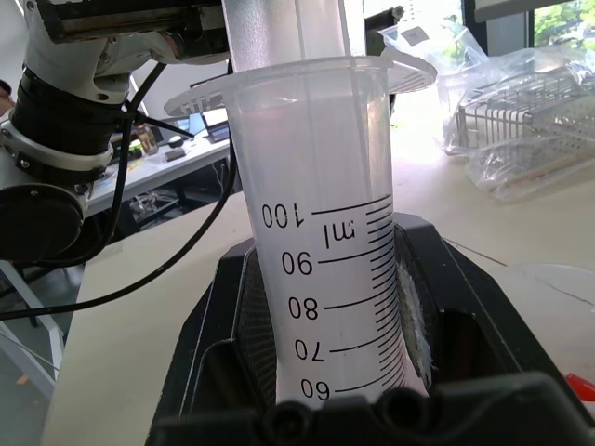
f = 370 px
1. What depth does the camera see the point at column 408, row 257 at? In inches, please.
3 inches
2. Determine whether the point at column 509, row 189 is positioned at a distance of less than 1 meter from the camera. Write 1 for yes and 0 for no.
1
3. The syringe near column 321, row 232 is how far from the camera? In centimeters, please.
7 centimeters
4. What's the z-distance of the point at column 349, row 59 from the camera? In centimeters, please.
7 centimeters
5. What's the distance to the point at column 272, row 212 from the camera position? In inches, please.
3 inches
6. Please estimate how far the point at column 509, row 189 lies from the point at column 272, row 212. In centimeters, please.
41 centimeters
